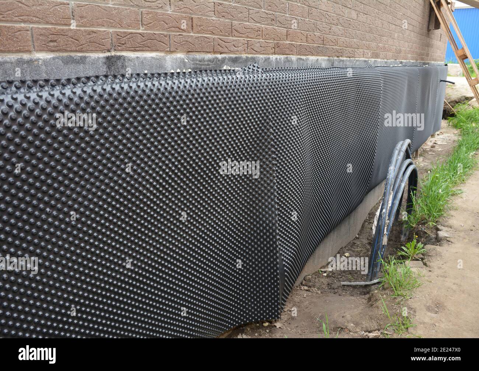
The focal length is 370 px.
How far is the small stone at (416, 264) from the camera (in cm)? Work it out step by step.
Opposite edges: (406, 264), (423, 264)
Actual span ~ 14.5 cm
Span in the image = 423 - 406 = 17 px
Distance = focal length * actual span / span in the image = 370 * 14.5 / 17 = 315.6 cm
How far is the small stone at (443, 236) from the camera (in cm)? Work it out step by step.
Opposite edges: (436, 236), (450, 236)
Actual span ~ 14.0 cm
Span in the image = 450 - 436 = 14 px
Distance = focal length * actual span / span in the image = 370 * 14.0 / 14 = 370.0 cm
